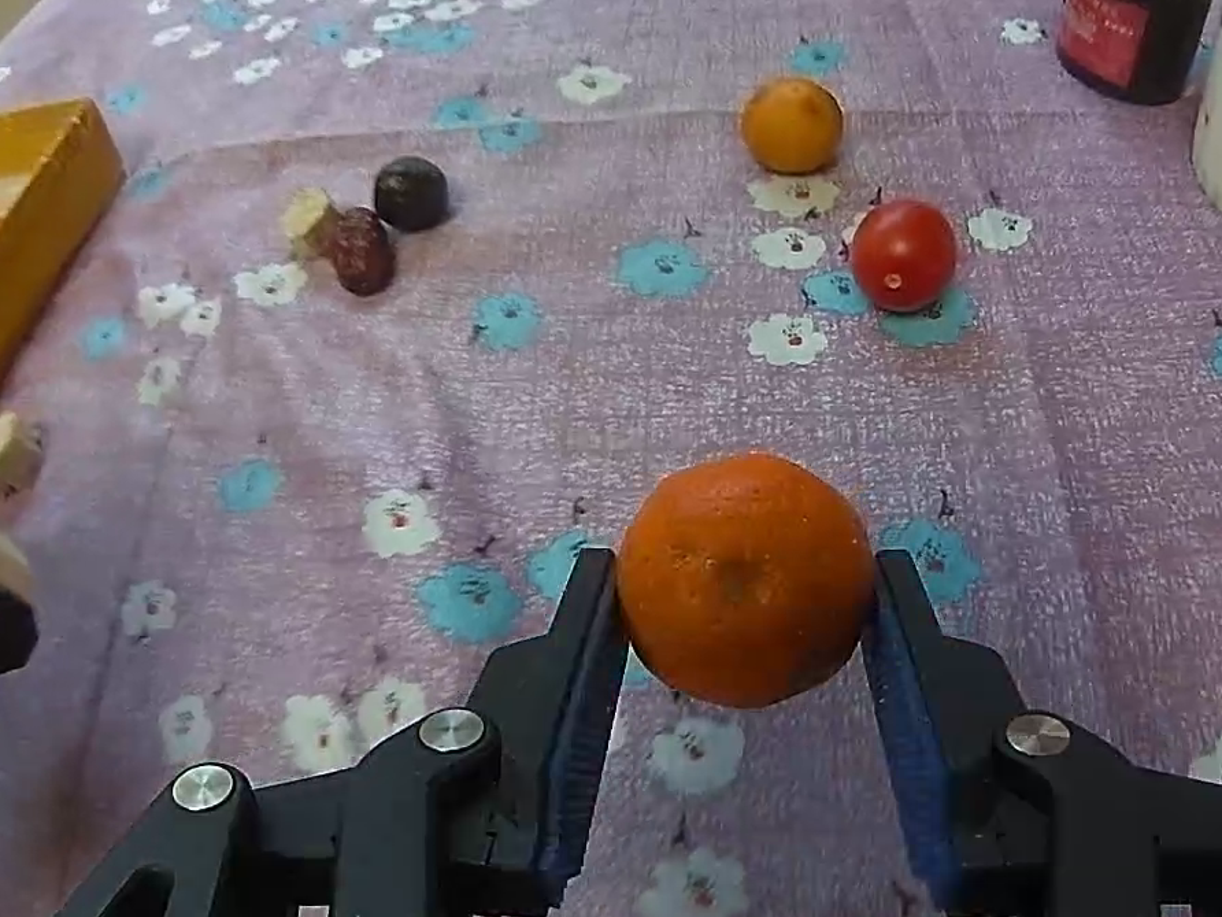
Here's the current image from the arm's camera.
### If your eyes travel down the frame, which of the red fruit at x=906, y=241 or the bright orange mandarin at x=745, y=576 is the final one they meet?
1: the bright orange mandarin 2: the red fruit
1

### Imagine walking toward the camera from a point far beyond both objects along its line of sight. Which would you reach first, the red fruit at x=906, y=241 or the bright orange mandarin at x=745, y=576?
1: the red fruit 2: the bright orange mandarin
1

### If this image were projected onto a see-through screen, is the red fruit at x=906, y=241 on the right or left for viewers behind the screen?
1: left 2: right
1

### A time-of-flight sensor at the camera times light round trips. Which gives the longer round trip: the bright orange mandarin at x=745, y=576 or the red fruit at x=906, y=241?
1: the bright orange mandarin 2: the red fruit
2

